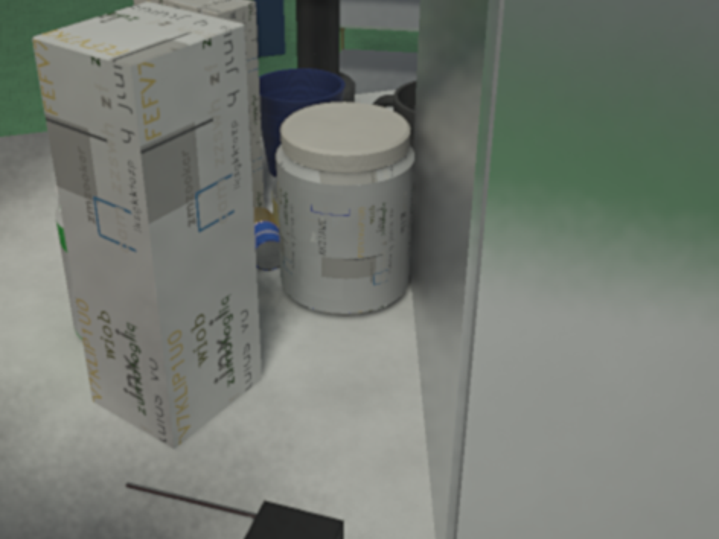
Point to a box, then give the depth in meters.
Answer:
(157,210), 0.430 meters

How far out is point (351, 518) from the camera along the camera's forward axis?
46.5 centimetres

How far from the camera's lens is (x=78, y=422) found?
0.520 meters

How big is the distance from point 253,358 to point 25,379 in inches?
5.51

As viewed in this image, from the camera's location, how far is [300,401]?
0.539 m

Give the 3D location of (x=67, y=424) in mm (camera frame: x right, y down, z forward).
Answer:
(-164, 87, 519)

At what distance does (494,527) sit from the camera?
0.392 meters

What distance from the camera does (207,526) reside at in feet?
1.506

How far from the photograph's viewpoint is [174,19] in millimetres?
443

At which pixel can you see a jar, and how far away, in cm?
(345, 207), 56.2 cm

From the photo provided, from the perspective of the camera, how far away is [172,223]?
442 mm

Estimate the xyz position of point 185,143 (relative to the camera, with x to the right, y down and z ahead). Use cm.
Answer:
(-8.3, -5.9, 43.1)

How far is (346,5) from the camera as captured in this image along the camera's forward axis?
6.052 feet
